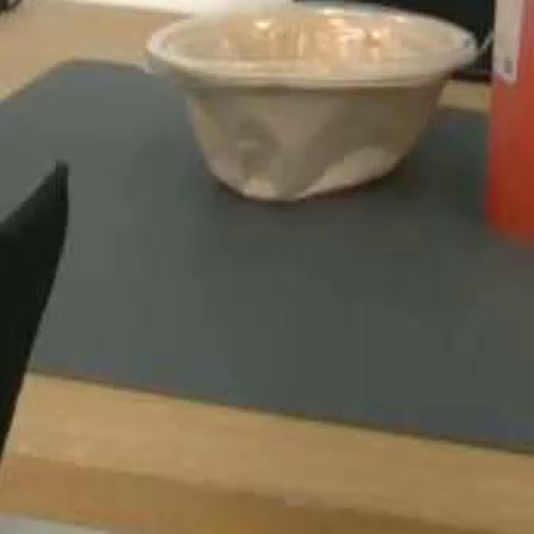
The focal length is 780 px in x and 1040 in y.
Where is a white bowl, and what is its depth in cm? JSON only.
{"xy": [314, 96], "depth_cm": 41.0}
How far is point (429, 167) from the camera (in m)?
0.524
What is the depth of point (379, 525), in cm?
26.1
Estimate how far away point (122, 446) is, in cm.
27.8
